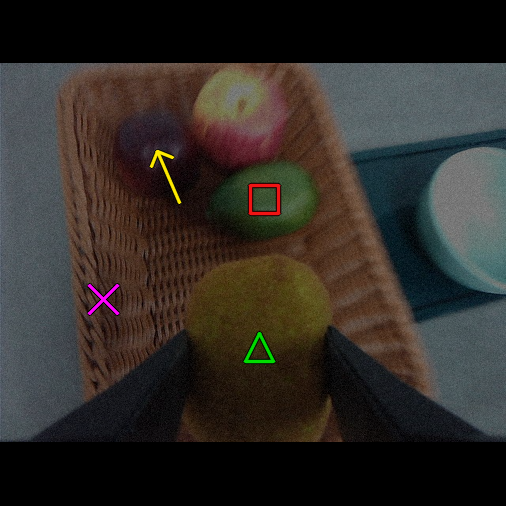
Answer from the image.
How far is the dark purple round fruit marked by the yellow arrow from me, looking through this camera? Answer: 0.243m
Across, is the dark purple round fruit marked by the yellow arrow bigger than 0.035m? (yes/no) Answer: yes
